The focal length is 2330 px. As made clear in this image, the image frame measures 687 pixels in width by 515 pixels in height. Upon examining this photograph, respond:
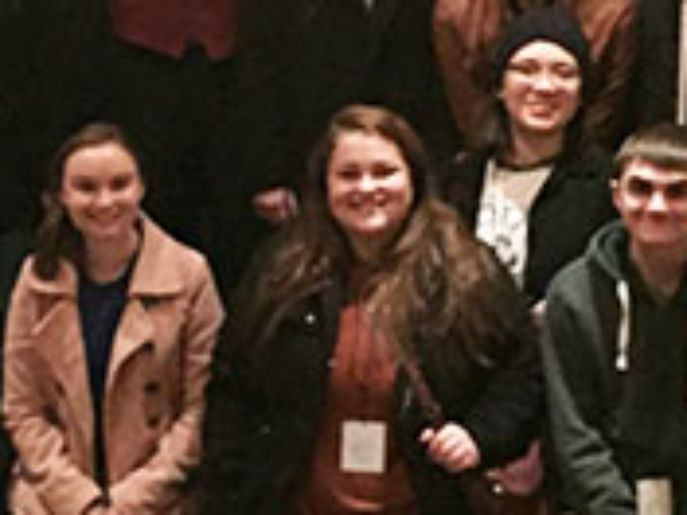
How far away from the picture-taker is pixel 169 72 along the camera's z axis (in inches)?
196

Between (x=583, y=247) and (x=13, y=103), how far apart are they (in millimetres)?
1318

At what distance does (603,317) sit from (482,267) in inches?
9.2

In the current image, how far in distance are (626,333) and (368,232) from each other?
485 mm

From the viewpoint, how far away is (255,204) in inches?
190

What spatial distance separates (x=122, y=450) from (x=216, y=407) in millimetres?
194

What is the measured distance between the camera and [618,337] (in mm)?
4081

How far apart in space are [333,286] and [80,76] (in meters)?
1.06

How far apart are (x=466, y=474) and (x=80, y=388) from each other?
72 cm

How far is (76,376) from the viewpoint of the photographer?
14.0ft

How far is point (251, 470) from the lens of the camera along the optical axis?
4.24 m

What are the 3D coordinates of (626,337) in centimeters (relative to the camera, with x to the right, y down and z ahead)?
(49, 14, 408)

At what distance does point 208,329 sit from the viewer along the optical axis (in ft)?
14.1

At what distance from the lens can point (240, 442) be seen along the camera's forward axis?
168 inches

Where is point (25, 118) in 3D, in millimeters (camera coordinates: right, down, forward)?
(-679, -296, 4943)

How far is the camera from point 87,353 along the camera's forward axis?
4.27m

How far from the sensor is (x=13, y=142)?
4.93 meters

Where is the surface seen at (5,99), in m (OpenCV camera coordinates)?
(-0.71, -0.33, 4.87)
